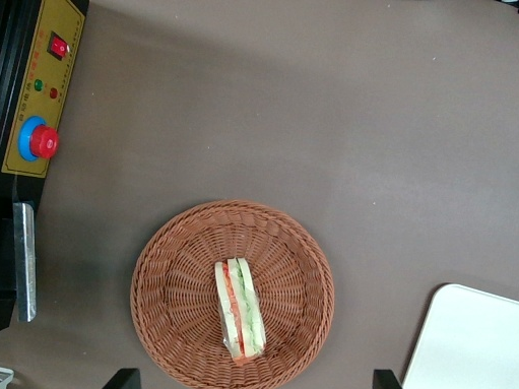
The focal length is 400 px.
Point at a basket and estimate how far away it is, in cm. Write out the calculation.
Location: (165, 334)
Edge pixels: (130, 299), (334, 299)
Span in the image = 334 − 130 = 204 px
Actual span ≈ 29.4 cm
Distance = focal length × actual span ÷ span in the image = 400 × 29.4 ÷ 204 = 57.6 cm
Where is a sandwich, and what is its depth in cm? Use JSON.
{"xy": [239, 310], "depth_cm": 53.5}
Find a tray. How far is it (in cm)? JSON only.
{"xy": [510, 376], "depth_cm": 66.8}
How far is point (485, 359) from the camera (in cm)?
66.1
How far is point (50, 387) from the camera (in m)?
0.629
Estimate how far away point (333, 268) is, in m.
0.627
